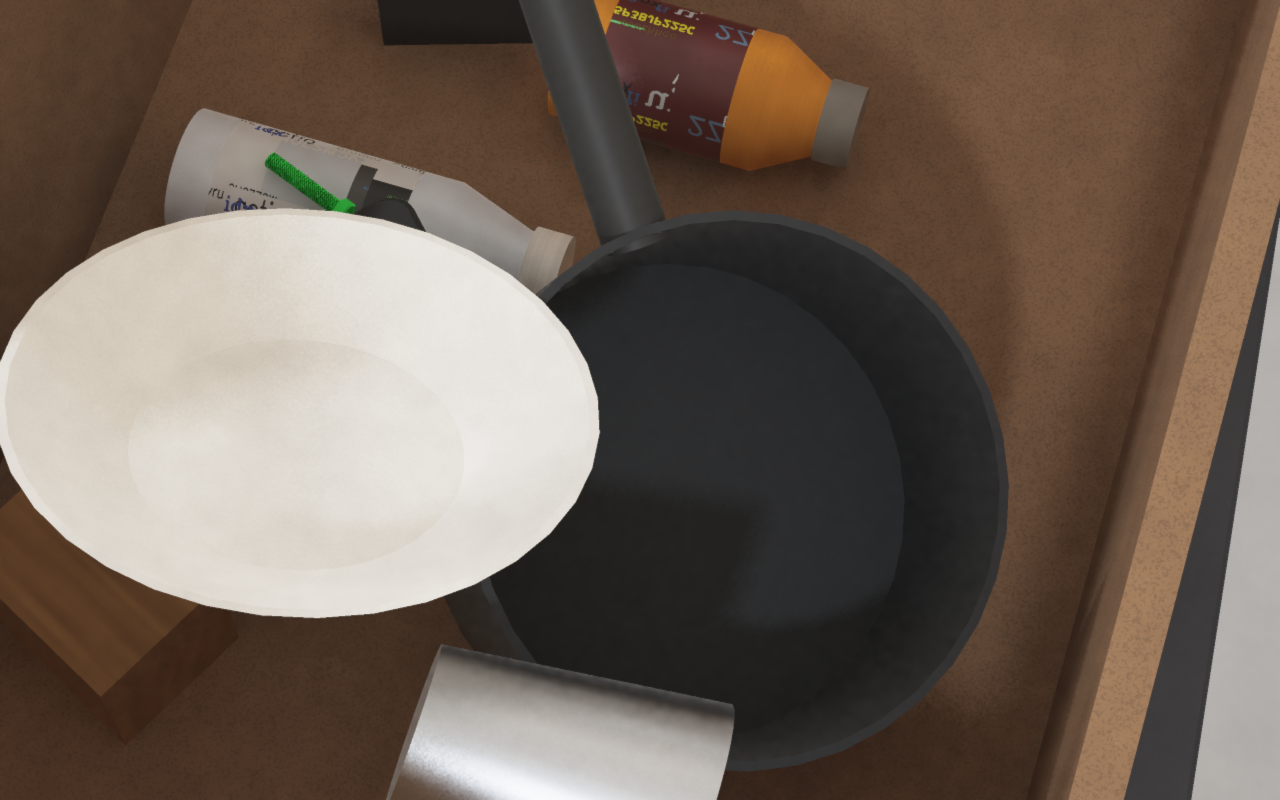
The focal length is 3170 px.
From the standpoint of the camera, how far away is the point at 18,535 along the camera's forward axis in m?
1.036

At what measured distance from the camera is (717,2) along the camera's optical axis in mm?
1177

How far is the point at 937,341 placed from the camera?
0.989 m

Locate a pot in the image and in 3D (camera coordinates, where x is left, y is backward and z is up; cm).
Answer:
(750, 457), at (-3.7, -105.5, -1.9)

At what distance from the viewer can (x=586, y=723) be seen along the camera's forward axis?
889mm

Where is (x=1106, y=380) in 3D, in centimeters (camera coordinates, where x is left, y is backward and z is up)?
(-16.5, -112.1, 0.7)

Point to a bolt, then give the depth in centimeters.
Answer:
[308,185], 109.0 centimeters

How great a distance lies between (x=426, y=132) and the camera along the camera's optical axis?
1.155 m

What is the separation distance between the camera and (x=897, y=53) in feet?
3.837

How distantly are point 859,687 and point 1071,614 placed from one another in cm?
10.5

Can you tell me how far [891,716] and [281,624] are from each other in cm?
23.3

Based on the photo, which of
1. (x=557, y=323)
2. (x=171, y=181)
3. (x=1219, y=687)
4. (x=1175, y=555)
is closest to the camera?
(x=1175, y=555)

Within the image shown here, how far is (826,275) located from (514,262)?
0.133 meters

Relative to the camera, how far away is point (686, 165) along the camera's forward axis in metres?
1.151

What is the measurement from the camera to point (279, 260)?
961 mm

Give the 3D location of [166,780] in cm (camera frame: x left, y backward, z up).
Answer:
(15.9, -106.4, -12.8)

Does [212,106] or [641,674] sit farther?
[212,106]

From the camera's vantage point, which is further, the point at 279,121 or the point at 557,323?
the point at 279,121

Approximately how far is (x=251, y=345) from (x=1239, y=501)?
1.048 metres
